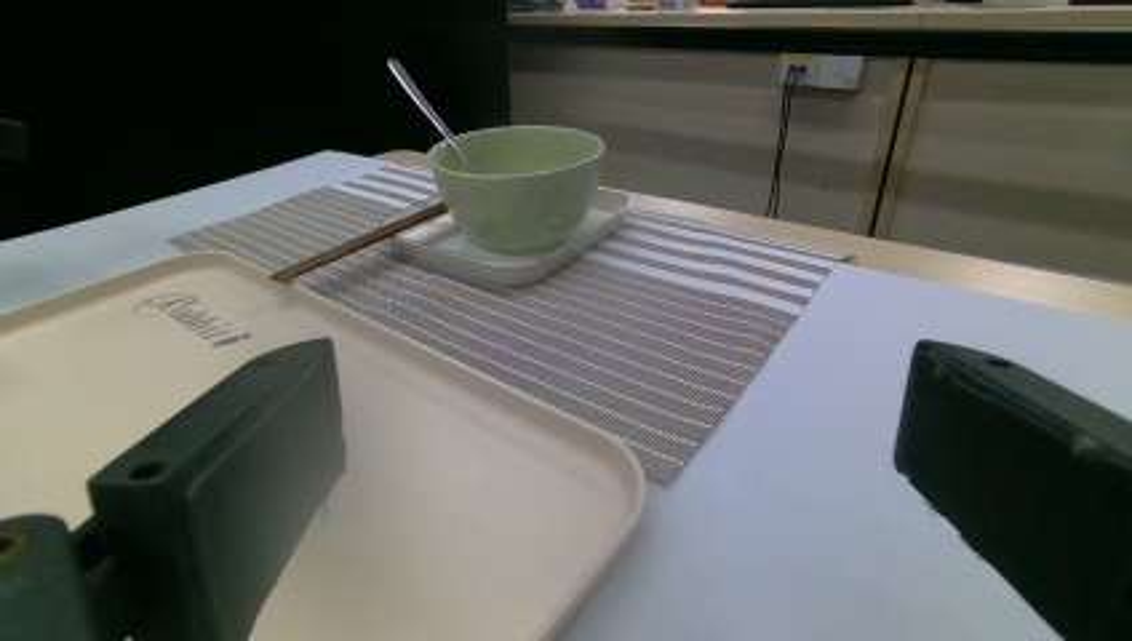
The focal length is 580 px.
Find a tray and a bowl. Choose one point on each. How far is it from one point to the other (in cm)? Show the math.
Tray: at (465, 540), depth: about 20.2 cm
Bowl: at (516, 204), depth: about 36.1 cm
Difference in the image plane: about 14.9 cm
Depth difference = 36.1 - 20.2 = 15.9 cm
Straight-line distance = sqrt(difference in the image plane^2 + depth difference^2) = sqrt(14.9^2 + 15.9^2) = 21.8 cm
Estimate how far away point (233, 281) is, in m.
0.383
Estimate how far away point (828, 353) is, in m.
0.293
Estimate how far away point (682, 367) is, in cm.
28.9
